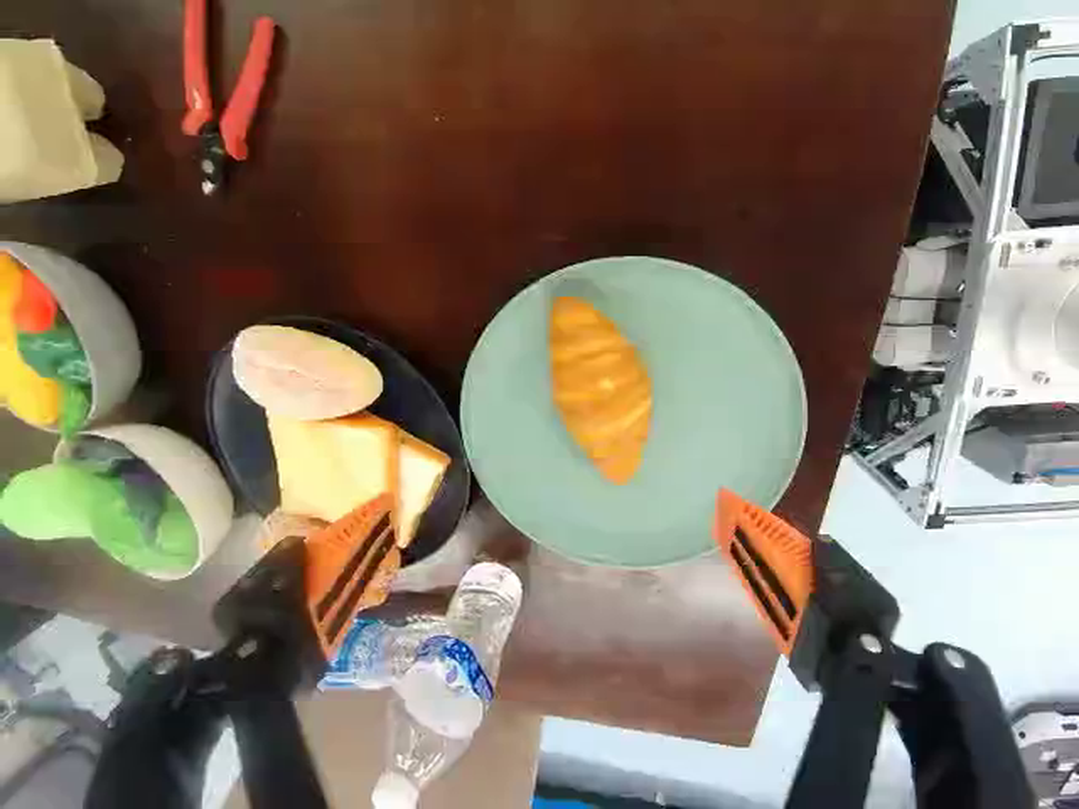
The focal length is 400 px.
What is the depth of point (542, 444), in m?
0.334
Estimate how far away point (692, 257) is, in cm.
26.8
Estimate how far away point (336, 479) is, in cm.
34.1
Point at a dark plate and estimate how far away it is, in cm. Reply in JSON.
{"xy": [410, 403], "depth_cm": 34.1}
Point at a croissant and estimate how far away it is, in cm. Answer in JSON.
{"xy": [601, 380], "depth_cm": 26.3}
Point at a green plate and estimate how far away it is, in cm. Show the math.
Pixel: (729, 391)
Edge pixels: (462, 412), (805, 412)
Size in the image = 805 - 462 = 343 px
Physical size ~ 25.0 cm
Depth = focal length * physical size / size in the image = 400 * 25.0 / 343 = 29.2 cm
